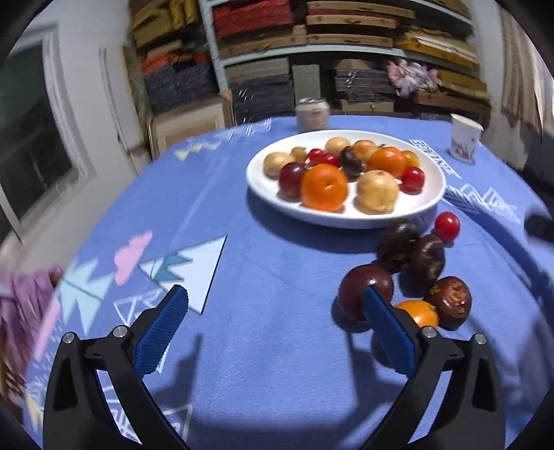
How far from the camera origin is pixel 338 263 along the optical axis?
174mm

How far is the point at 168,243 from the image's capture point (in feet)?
0.753

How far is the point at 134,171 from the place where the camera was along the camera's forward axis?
47.43 inches

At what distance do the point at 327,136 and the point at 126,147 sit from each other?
1374mm

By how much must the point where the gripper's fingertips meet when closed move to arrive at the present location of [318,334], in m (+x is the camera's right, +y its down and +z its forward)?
(0.031, 0.038, 0.001)

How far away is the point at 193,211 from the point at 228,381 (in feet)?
0.710

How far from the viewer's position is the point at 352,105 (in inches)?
42.70

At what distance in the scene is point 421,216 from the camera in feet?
0.641

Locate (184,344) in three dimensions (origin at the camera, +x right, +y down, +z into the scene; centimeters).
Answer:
(-6.9, 9.0, 13.7)

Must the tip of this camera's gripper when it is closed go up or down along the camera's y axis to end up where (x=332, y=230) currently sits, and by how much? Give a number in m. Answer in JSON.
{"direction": "up", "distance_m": 0.033}

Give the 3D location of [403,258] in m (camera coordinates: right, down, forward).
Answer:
(0.097, 0.023, 0.137)

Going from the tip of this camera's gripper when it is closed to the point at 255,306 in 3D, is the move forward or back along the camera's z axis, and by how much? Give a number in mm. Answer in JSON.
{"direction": "forward", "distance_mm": 27}

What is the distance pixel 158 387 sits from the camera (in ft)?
0.353

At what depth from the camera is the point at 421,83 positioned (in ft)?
2.688

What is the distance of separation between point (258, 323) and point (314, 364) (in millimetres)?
52

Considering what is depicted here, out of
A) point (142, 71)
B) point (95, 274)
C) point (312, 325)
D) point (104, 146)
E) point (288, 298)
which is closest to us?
point (312, 325)

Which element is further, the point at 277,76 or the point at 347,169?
the point at 277,76

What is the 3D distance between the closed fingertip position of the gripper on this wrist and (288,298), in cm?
3.6

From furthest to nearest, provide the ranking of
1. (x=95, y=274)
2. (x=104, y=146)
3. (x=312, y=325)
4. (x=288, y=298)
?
1. (x=104, y=146)
2. (x=95, y=274)
3. (x=288, y=298)
4. (x=312, y=325)

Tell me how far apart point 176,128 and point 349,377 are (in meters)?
1.489

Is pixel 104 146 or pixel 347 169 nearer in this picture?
pixel 347 169

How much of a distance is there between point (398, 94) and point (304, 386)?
141.4 centimetres

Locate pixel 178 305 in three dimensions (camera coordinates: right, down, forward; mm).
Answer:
(-48, 39, 96)

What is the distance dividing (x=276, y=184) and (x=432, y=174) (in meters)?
0.207

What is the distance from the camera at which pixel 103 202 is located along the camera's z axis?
969 millimetres

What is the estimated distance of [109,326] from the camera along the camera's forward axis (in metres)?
0.149

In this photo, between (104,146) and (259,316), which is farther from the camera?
(104,146)
